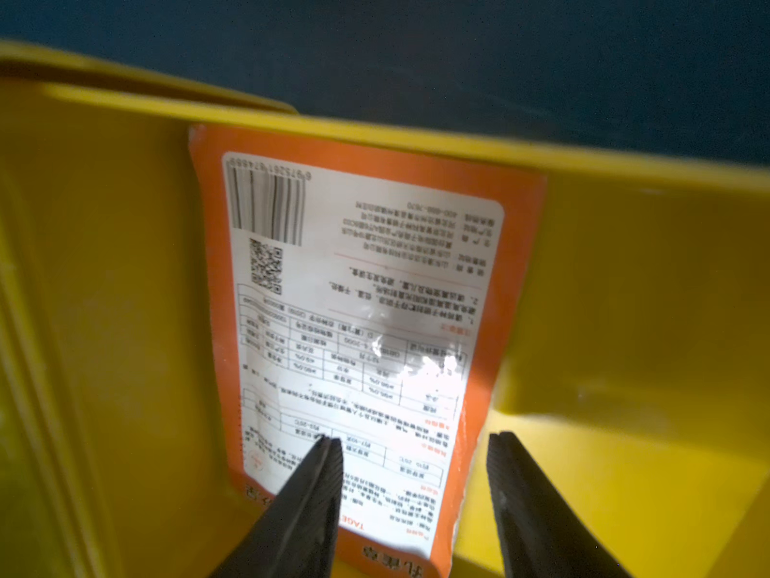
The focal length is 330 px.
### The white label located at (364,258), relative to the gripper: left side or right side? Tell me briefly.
Easy: left.

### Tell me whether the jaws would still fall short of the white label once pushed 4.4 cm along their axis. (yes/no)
no

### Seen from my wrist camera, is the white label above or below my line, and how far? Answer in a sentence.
Offset is 5.2 cm up.

